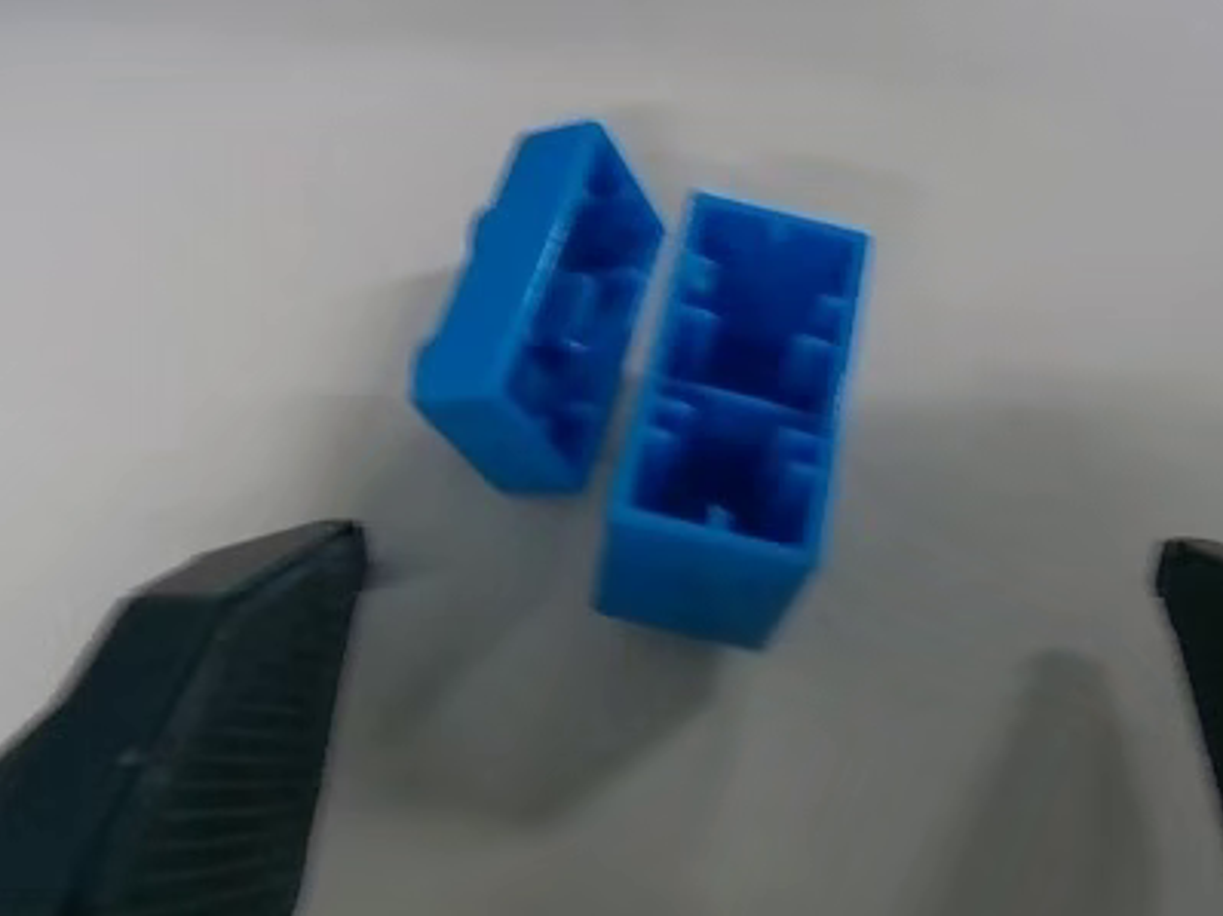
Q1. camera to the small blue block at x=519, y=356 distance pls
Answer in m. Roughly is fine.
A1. The small blue block at x=519, y=356 sits about 0.10 m away.

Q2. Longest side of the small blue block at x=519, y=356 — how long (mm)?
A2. I'd guess 34 mm.

